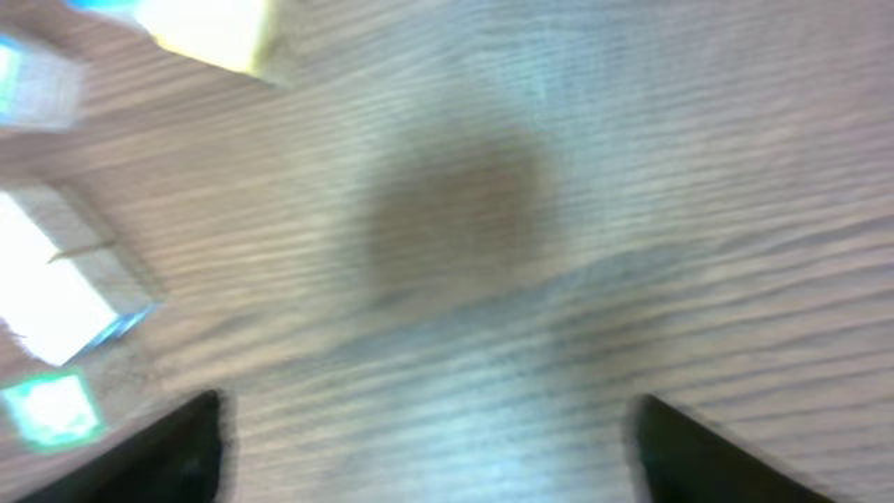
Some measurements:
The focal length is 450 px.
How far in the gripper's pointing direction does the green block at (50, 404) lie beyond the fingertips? approximately 6.5 centimeters
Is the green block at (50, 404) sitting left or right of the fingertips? left
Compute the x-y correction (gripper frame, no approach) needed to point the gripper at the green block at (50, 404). 15.7 centimeters left / 6.0 centimeters down
